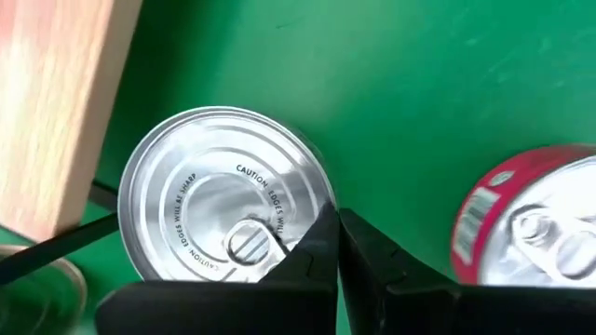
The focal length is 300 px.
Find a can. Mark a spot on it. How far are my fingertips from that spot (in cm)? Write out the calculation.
Where the fingertips would meet: at (328, 223), depth ≈ 11.0 cm
Can: at (224, 194), depth ≈ 11.3 cm
Forward = object depth − fingertip depth = 11.3 − 11.0 = 0.3 cm
Right of the fingertips ≈ -3.8 cm
Down from the fingertips ≈ -1.0 cm
Straight-line distance = √(forward² + right² + down²) = √(0.3² + (-3.8)² + (-1.0)²) = 3.9 cm
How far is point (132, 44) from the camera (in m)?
0.138
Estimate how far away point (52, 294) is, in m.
0.147
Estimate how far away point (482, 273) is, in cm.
10.4
